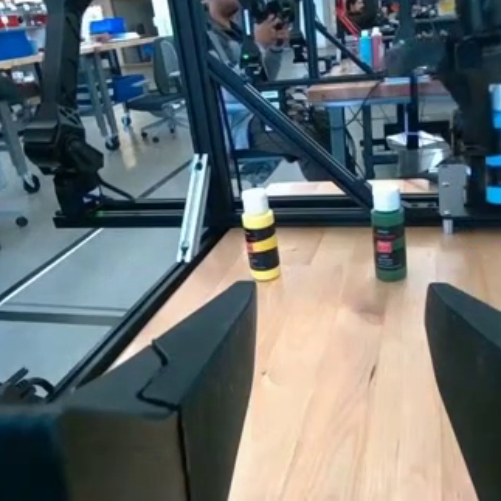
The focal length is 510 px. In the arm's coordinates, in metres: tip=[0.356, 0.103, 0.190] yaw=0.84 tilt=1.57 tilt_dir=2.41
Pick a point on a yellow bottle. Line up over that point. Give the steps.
Yellow bottle: at (258, 234)
Where the gripper would land: below the picture
Offset right in the picture: about -0.076 m
Offset up in the picture: about 0.402 m
Picture right, in the arm's axes = (cos(yaw), sin(yaw)) = (cos(0.84), sin(0.84)) = (0.667, 0.745)
Picture up, in the arm's axes = (-sin(yaw), cos(yaw)) = (-0.745, 0.667)
Move = offset right * picture right + offset up * picture up = -0.076 * (0.667, 0.745) + 0.402 * (-0.745, 0.667) = (-0.350, 0.212) m
Goal = tip + move = (0.356, 0.103) + (-0.350, 0.212) = (0.006, 0.315) m
Distance to move = sqrt((-0.350)^2 + 0.212^2) = 0.409 m
Lined up to begin with (within 0.02 m)? 0.409 >= 0.02, so no
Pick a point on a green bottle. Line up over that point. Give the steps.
Green bottle: at (388, 233)
Where the gripper would land: below the picture
Offset right in the picture: about 0.058 m
Offset up in the picture: about 0.376 m
Picture right, in the arm's axes = (cos(yaw), sin(yaw)) = (cos(0.84), sin(0.84)) = (0.667, 0.745)
Picture up, in the arm's axes = (-sin(yaw), cos(yaw)) = (-0.745, 0.667)
Move = offset right * picture right + offset up * picture up = 0.058 * (0.667, 0.745) + 0.376 * (-0.745, 0.667) = (-0.241, 0.294) m
Goal = tip + move = (0.356, 0.103) + (-0.241, 0.294) = (0.115, 0.397) m
Distance to move = sqrt((-0.241)^2 + 0.294^2) = 0.380 m
Lined up to begin with (within 0.02 m)? 0.380 >= 0.02, so no
